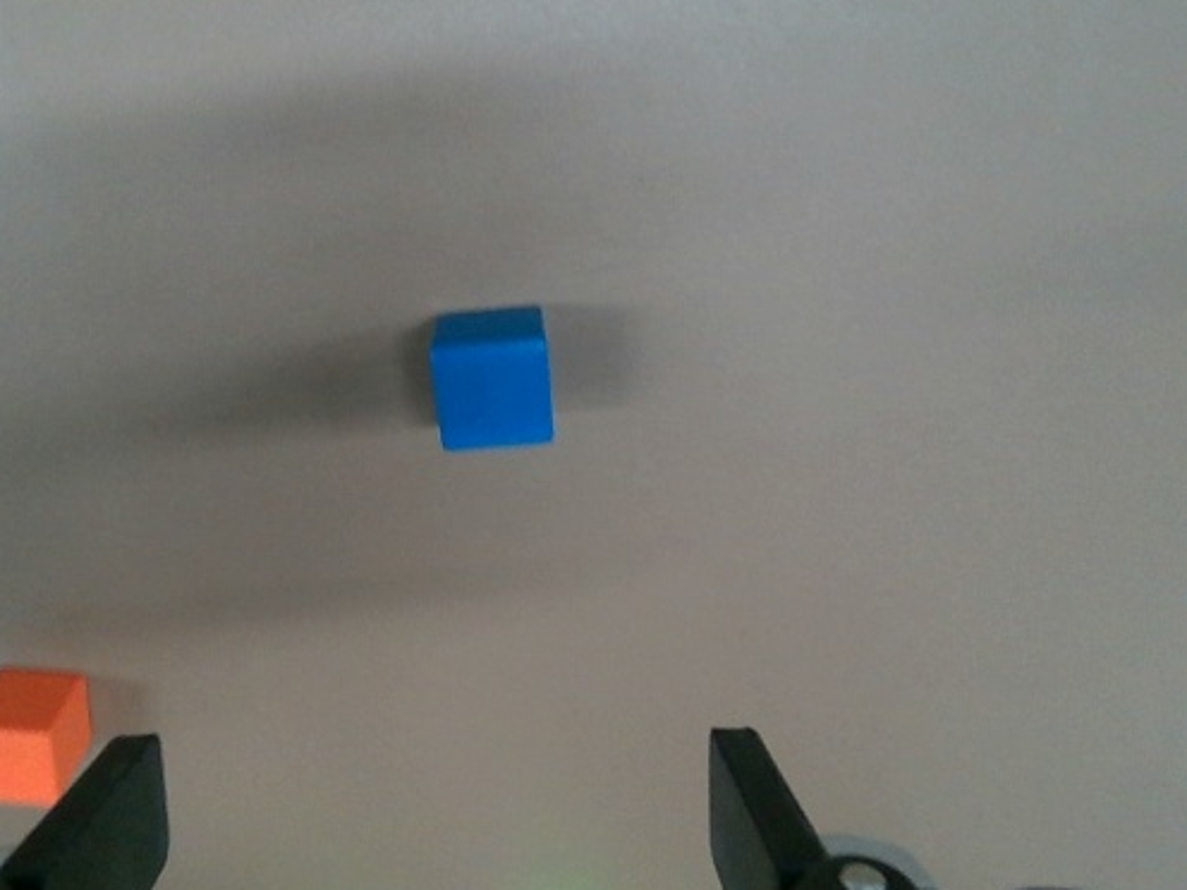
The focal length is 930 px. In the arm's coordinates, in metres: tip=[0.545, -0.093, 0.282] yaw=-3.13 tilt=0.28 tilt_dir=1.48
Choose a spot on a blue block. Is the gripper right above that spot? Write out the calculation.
Blue block: pixel (489, 362)
Going straight down, the gripper lands at: (486, 295)
Offset right in the picture ≈ 0.003 m
Offset up in the picture ≈ -0.016 m
Picture right, in the arm's axes = (cos(yaw), sin(yaw)) = (cos(-3.13), sin(-3.13)) = (-1.000, -0.012)
Picture up, in the arm's axes = (-sin(yaw), cos(yaw)) = (0.012, -1.000)
Move = offset right × picture right + offset up × picture up = 0.003 × (-1.000, -0.012) + (-0.016) × (0.012, -1.000) = (-0.003, 0.016) m
New position = tip + move = (0.545, -0.093) + (-0.003, 0.016) = (0.542, -0.077) m
Distance to move = √((-0.003)² + 0.016²) = 0.016 m
Lined up (within 0.02 m)? 0.016 < 0.02, so yes
